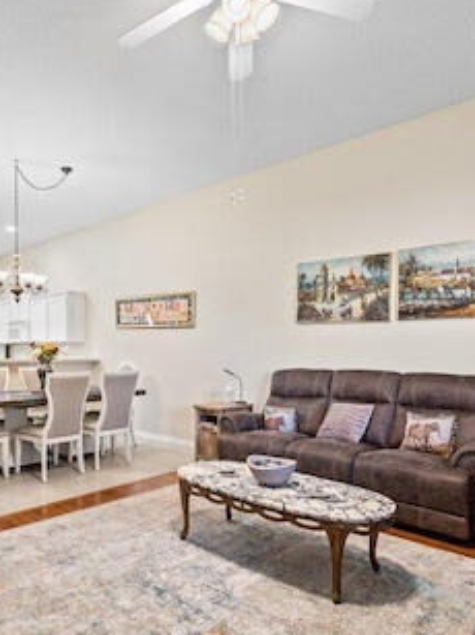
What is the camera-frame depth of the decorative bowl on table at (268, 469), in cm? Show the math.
Opposite edges: (246, 463), (295, 470)
Physical size across the view: about 28.5 cm
Size in pixels = sqrt((295 - 246)^2 + (470 - 463)^2) = 49 px
Focal length: about 490 px
Depth = focal length * physical size / size in pixels = 490 * 28.5 / 49 = 285.0 cm
